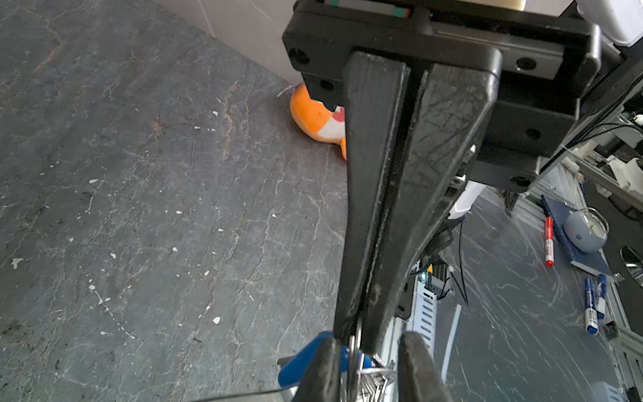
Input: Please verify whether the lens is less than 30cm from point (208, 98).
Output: No.
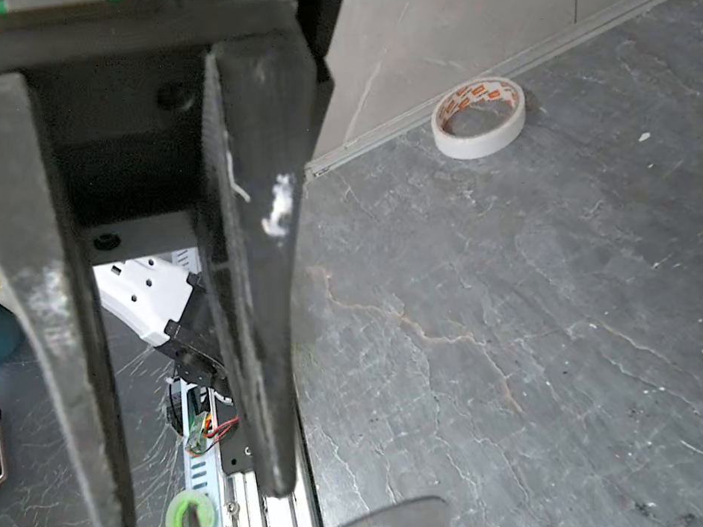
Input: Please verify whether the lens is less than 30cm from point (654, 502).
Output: No.
